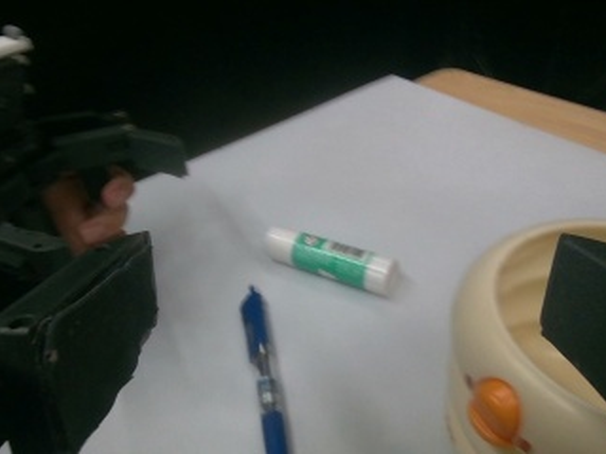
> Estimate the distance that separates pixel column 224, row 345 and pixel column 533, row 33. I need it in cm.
roughly 140 centimetres
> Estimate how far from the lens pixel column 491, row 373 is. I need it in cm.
roughly 12 centimetres
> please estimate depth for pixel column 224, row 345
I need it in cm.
roughly 27 centimetres
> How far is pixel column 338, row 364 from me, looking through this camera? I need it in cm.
roughly 24 centimetres
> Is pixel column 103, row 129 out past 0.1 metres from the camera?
yes
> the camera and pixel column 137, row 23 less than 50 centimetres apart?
no
